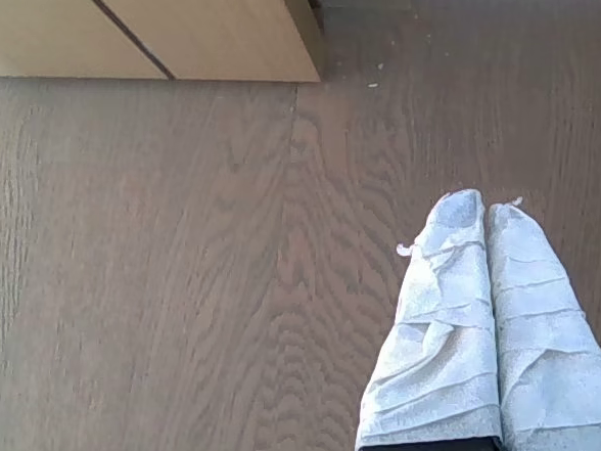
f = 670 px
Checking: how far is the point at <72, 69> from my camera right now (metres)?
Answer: 0.720 m
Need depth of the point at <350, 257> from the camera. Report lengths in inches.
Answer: 25.9 in
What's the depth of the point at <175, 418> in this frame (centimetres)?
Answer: 65.6 cm
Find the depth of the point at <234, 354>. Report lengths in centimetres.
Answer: 65.8 cm
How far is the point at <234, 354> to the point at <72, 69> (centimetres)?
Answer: 33.2 cm
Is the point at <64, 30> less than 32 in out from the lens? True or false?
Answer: True
